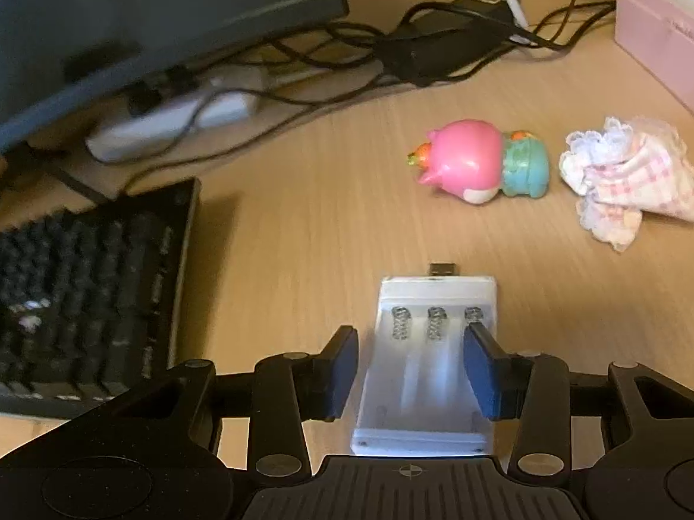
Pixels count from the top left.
Edge to edge, how wide is the toy located at (474, 161)? No need to be exact.
Answer:
~4 centimeters
What's the span of the toy located at (474, 161) along its longest direction? No need to be exact.
Answer:
~7 centimeters
Quick check: how far is the cloth located at (627, 169) from the toy located at (474, 161)? No need to be exact.
Answer:
~7 centimeters
What's the camera's distance to the toy located at (474, 161)? No need to be exact.
Answer:
~21 centimeters
